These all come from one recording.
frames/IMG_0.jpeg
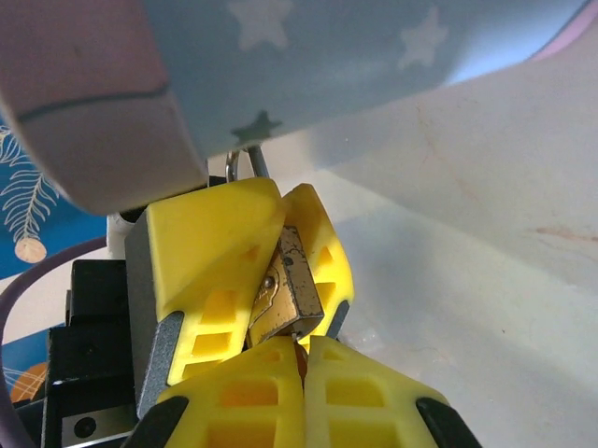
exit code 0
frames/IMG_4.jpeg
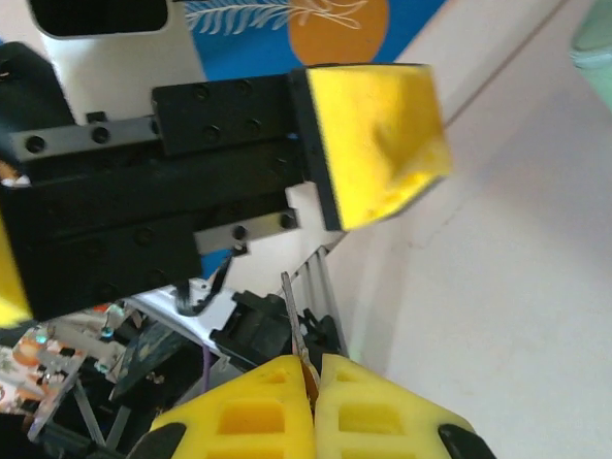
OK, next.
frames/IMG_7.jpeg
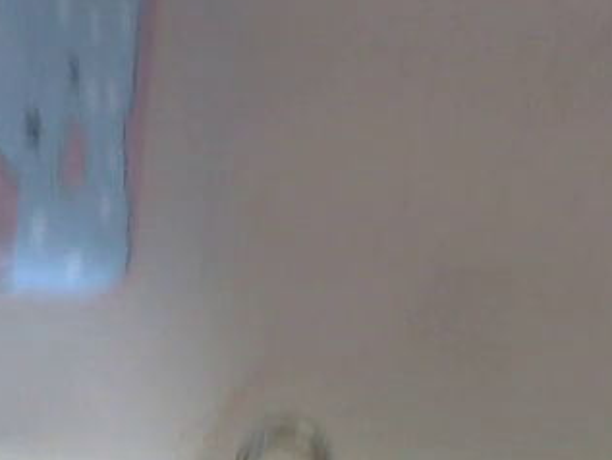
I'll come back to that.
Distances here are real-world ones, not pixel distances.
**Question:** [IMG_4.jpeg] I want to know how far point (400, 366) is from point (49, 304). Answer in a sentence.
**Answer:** The direct distance between point (400, 366) and point (49, 304) works out to 35.7 centimeters.

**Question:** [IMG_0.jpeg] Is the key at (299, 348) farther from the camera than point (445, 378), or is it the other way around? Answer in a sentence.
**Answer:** Of the key at (299, 348) and point (445, 378), the one farther from the camera is point (445, 378).

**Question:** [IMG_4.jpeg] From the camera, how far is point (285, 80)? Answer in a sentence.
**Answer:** The camera is separated from point (285, 80) by 15.7 centimeters.

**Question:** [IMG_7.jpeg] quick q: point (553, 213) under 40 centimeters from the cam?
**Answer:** Yes.

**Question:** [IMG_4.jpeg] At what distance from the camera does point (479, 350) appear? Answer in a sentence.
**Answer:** From the lens, point (479, 350) is about 34.8 centimeters away.

